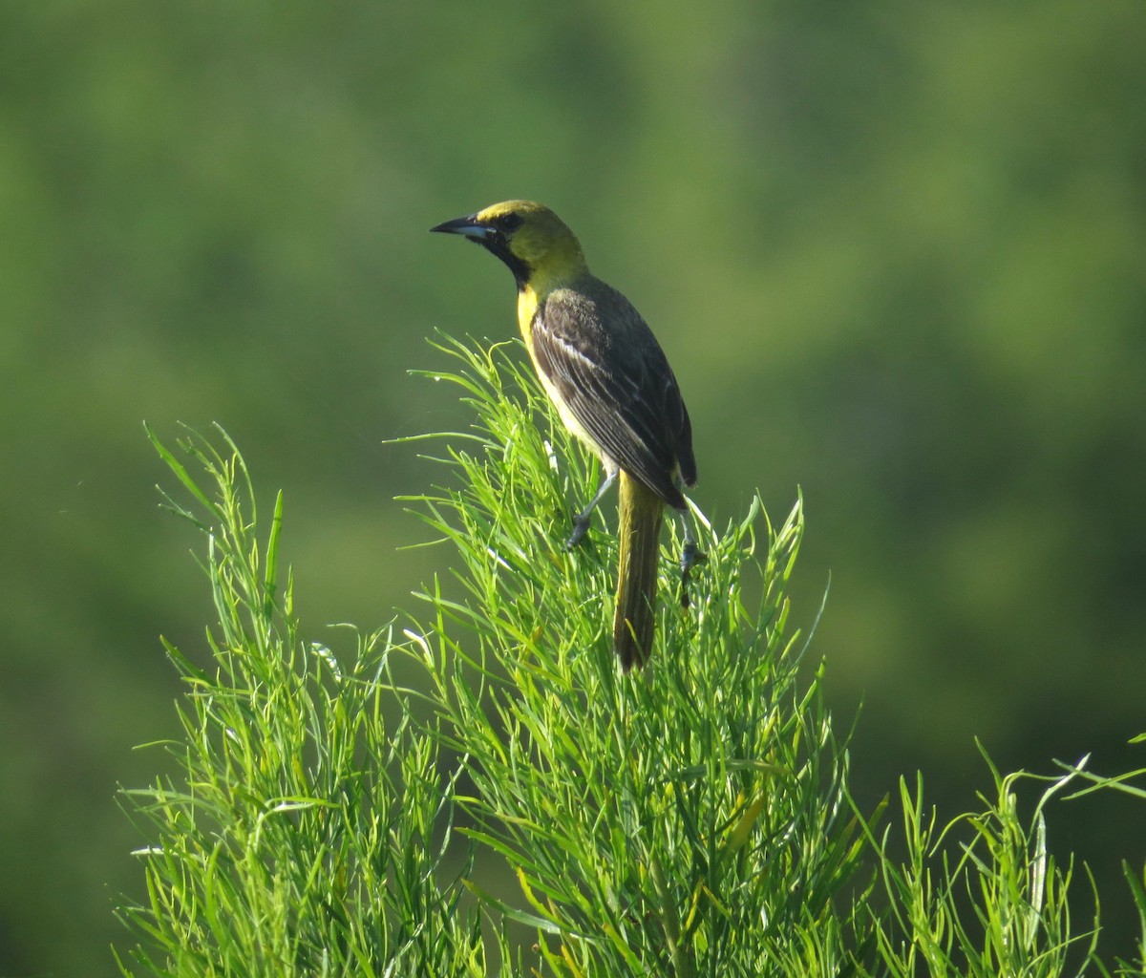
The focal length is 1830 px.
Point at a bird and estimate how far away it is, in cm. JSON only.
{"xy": [600, 396], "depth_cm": 55.9}
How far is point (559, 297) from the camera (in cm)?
62.3
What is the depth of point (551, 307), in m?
0.62
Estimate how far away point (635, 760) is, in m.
0.36
